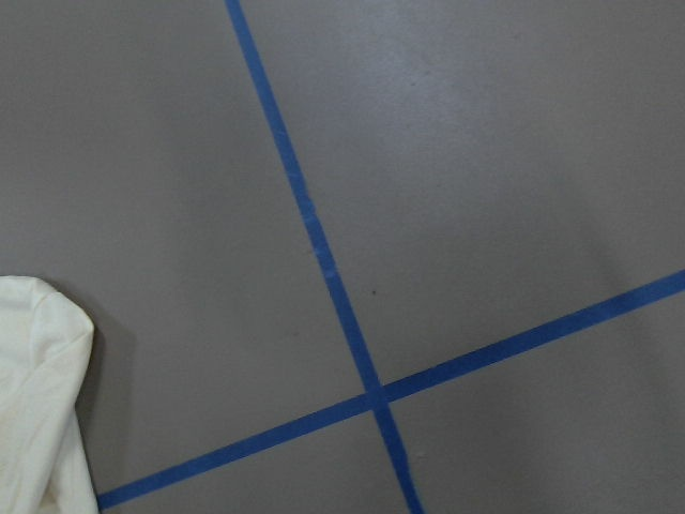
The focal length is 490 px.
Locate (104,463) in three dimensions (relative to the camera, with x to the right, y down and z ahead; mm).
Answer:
(-156, 135, 321)

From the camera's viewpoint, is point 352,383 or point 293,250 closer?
point 352,383

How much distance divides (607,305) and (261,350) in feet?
0.655

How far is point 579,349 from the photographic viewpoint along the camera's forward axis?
26.6 centimetres

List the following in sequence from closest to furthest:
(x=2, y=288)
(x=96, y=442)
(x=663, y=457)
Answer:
(x=663, y=457) → (x=96, y=442) → (x=2, y=288)

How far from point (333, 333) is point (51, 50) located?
311 millimetres

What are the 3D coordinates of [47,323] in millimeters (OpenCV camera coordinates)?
(-196, 45, 327)

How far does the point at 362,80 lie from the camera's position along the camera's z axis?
12.44 inches

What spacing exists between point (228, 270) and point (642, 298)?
0.241 metres

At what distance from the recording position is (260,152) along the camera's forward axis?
1.070 feet

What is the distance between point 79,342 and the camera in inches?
12.53

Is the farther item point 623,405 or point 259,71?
point 259,71

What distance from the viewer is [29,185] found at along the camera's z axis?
36.8 cm

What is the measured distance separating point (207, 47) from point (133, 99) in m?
0.065

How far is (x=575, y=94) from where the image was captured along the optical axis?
0.284m

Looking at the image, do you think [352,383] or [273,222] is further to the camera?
[273,222]

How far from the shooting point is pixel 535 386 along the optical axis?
0.268 metres

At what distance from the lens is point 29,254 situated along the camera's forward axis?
36.0 cm

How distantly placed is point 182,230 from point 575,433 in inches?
10.45

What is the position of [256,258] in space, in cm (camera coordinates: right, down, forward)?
(-5.6, 0.2, 31.7)

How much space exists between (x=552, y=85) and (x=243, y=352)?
0.805 feet

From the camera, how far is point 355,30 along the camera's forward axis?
322 millimetres

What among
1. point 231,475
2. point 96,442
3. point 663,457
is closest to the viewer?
point 663,457
